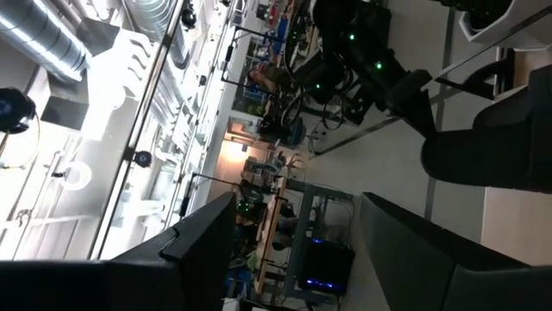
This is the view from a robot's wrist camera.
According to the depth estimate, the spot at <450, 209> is 181 centimeters from the camera.
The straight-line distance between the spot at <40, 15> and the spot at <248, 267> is 296 centimeters.
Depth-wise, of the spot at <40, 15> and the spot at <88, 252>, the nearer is the spot at <40, 15>.
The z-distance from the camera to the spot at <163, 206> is 416 centimeters.
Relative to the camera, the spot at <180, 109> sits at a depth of 424 centimeters.
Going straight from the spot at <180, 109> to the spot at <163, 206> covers 149 centimeters.
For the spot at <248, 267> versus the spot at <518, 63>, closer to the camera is the spot at <518, 63>.
